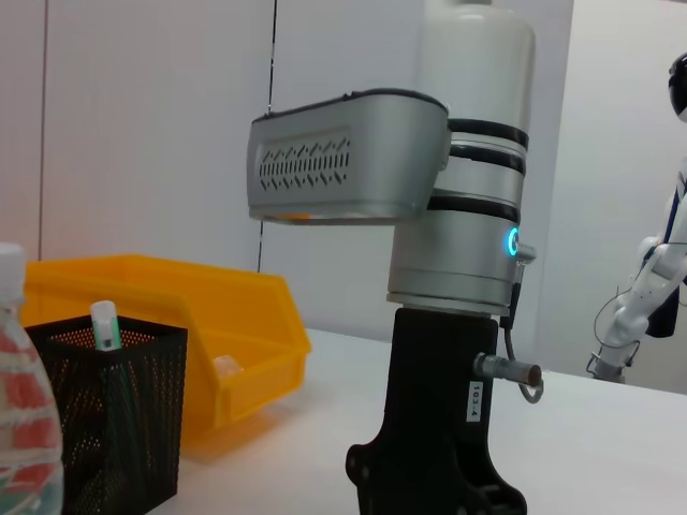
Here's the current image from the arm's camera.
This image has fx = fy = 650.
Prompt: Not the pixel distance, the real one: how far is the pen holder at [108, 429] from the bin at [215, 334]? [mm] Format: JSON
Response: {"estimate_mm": 261}

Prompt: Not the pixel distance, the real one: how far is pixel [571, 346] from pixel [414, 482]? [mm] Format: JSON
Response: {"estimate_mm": 2315}

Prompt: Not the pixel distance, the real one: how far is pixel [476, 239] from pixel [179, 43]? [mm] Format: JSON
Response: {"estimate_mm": 562}

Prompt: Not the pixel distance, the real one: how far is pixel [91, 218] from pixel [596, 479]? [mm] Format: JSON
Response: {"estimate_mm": 513}

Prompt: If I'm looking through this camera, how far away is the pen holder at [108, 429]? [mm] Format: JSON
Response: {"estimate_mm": 354}

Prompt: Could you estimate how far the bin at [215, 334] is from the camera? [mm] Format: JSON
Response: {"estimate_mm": 614}

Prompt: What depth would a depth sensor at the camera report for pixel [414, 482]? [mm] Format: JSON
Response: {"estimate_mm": 305}

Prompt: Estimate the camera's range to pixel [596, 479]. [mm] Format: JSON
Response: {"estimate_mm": 502}

